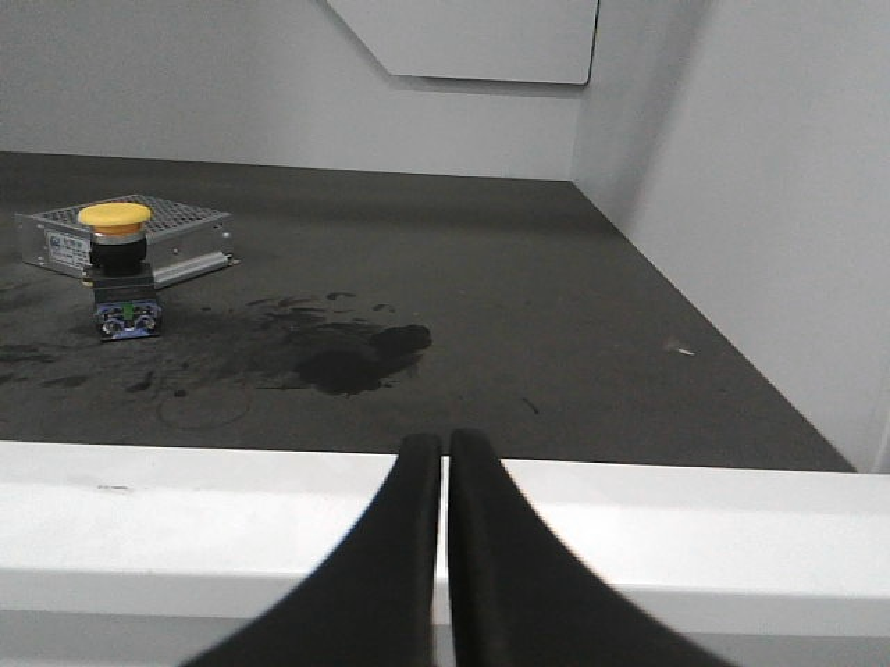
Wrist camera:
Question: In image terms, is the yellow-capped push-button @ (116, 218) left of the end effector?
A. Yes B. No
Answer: A

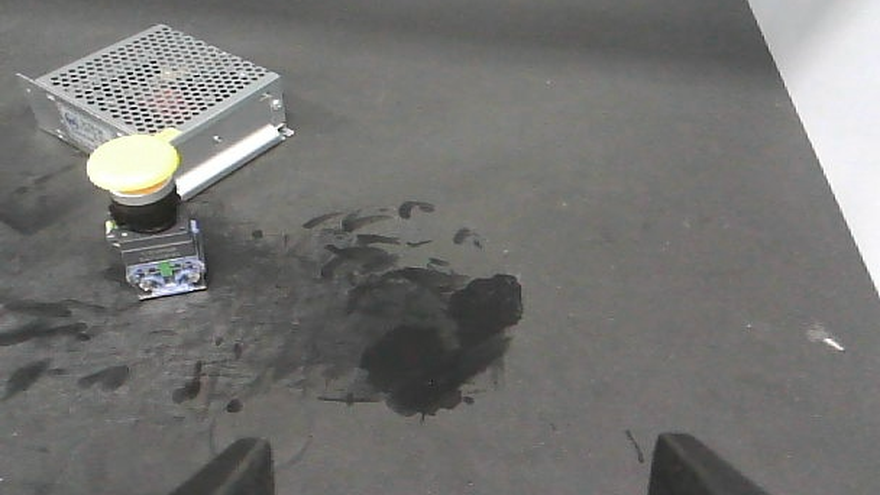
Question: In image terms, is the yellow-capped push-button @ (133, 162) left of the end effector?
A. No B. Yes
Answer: B

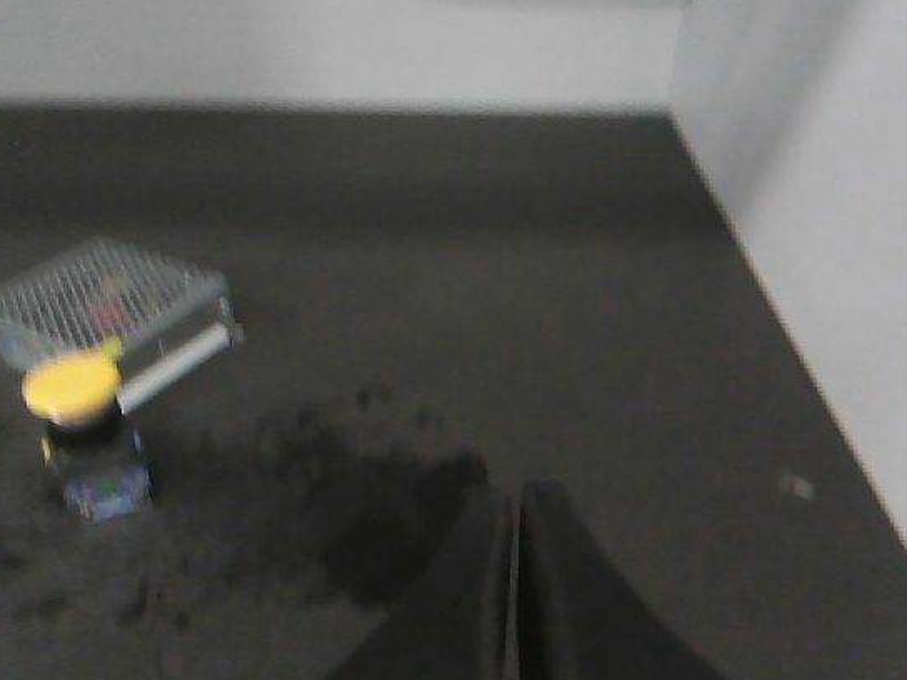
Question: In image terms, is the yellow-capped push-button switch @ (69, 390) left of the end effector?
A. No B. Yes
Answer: B

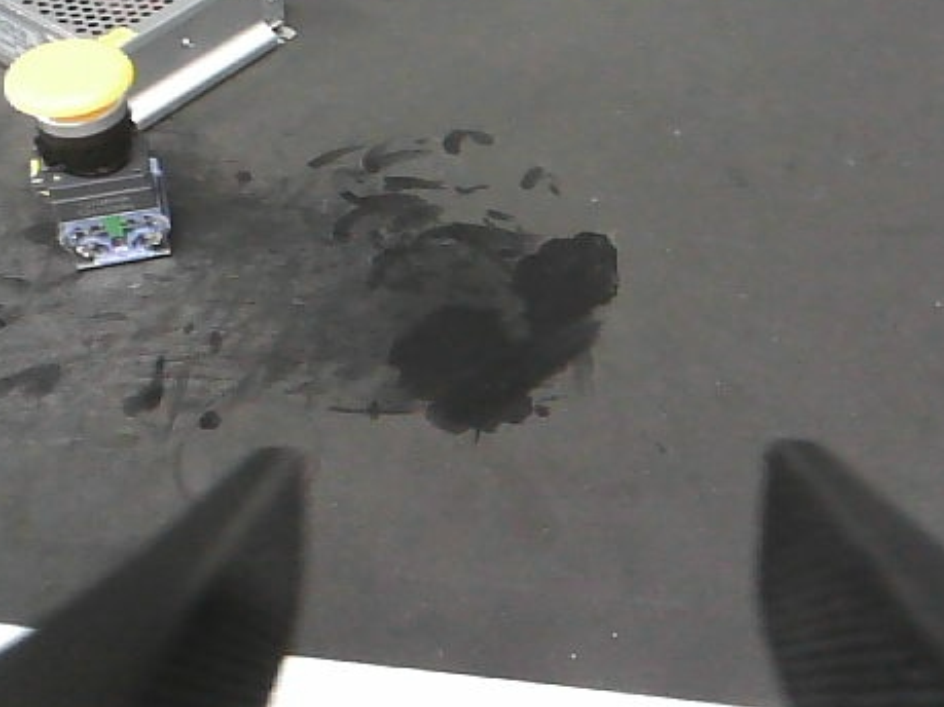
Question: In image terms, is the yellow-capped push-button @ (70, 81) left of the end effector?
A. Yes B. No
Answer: A

